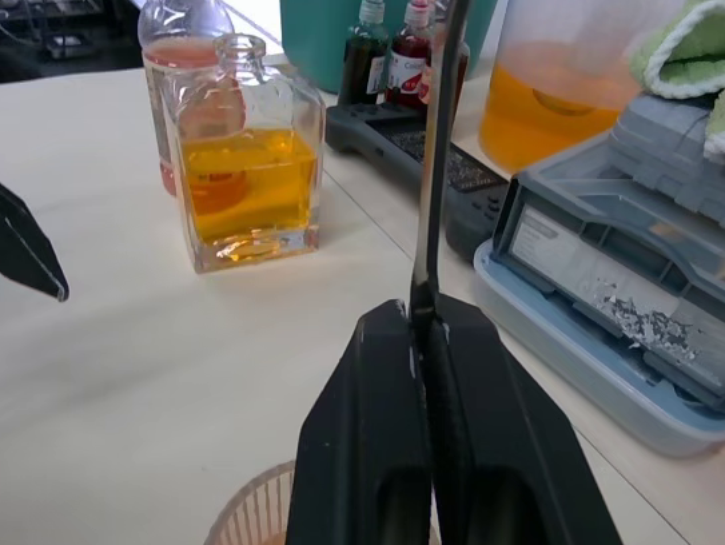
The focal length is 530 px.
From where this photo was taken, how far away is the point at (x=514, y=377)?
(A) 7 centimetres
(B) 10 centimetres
A
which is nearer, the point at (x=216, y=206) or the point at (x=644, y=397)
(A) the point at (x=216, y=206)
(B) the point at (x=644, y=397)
B
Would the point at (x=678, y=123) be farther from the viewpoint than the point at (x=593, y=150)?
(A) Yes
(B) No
B
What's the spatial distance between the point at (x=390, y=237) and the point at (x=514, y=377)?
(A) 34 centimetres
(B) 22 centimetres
A
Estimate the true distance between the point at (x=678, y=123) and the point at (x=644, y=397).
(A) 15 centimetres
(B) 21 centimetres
A
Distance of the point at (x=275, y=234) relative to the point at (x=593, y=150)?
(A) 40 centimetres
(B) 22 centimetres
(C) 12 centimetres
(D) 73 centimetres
B
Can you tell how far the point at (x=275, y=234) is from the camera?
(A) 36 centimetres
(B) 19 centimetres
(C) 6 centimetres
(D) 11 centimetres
A
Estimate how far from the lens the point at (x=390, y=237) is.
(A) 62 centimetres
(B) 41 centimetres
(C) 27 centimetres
B
